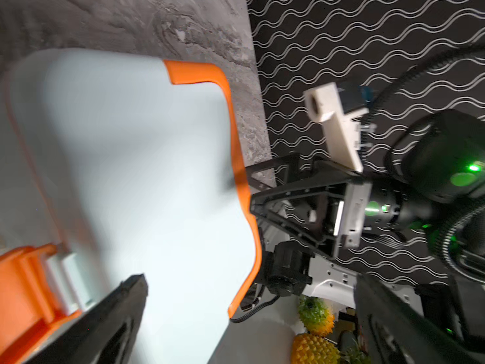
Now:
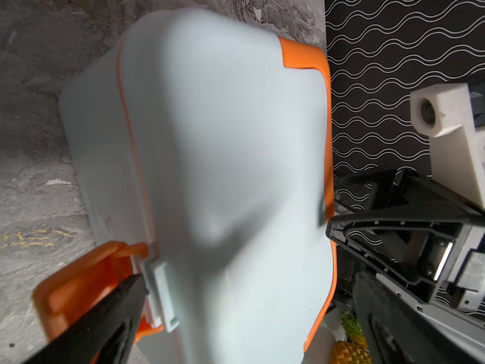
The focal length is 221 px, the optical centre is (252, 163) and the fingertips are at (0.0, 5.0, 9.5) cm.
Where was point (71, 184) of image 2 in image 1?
out of view
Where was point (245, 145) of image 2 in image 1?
[136, 150]
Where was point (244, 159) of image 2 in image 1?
[136, 162]
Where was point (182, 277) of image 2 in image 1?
[91, 263]
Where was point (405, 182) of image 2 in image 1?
[316, 162]
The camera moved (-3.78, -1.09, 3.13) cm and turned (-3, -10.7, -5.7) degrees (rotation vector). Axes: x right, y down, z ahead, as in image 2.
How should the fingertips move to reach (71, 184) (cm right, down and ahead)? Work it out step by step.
In image 1: out of view, so can't triangulate
Depth by eye ≈ 17.2 cm
Right of the camera = (x − centre x) × depth ÷ focal length = (71 − 252) × 17.2 ÷ 221 = -14.1 cm
Down from the camera = (y − centre y) × depth ÷ focal length = (184 − 163) × 17.2 ÷ 221 = 1.6 cm
Offset = (right, down, depth) − fingertips = (-14.1, 1.6, 17.2) − (0.0, 5.0, 9.5) = (-14.1, -3.4, 7.7) cm
Between the fingers? no
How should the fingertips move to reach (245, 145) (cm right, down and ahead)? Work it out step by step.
In image 1: (136, 150)
Lens distortion: small
With the camera's turn undone = (136, 150) rotated by (3, 10.7, 5.7) degrees = (186, 131)
Parallax in x = 186 − 245 = -59 px
Pixels from centre = 186 − 252 = -66 px
Depth = (focal length × move right − pixels from centre × move ahead) ÷ parallax = (221 × (-3.78) − (-66) × 3.13) ÷ (-59) = (-835.38 − (-206.58)) ÷ (-59) = -628.8 ÷ (-59) = 10.7 cm
Right of the camera = (x − centre x) × depth ÷ focal length = (245 − 252) × 10.7 ÷ 221 = -0.3 cm
Down from the camera = (y − centre y) × depth ÷ focal length = (145 − 163) × 10.7 ÷ 221 = -0.9 cm
Offset = (right, down, depth) − fingertips = (-0.3, -0.9, 10.7) − (0.0, 5.0, 9.5) = (-0.3, -5.9, 1.2) cm
Between the fingers? no
